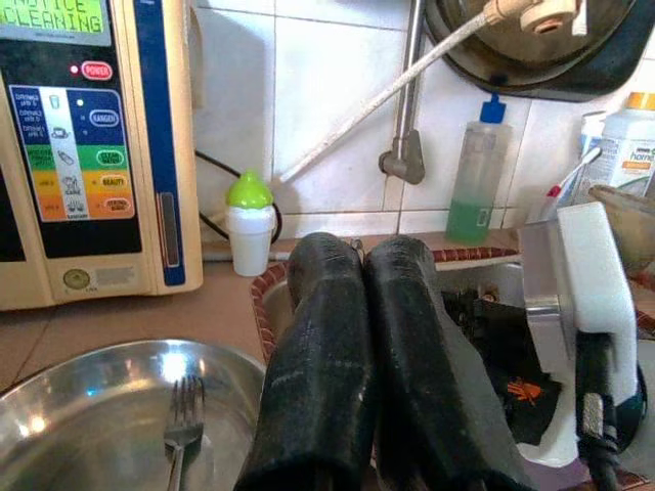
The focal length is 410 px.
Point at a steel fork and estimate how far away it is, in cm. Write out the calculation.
Location: (184, 413)
Opposite edges: (165, 432), (203, 432)
Size in the image = 203 - 165 = 38 px
Real size: about 2.4 cm
Distance = focal length * real size / size in the image = 410 * 2.4 / 38 = 25.9 cm
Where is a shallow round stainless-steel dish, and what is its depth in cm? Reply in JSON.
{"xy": [92, 409], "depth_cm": 25.8}
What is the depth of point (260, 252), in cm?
44.8
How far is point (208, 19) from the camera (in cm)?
43.9
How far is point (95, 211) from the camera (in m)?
0.322
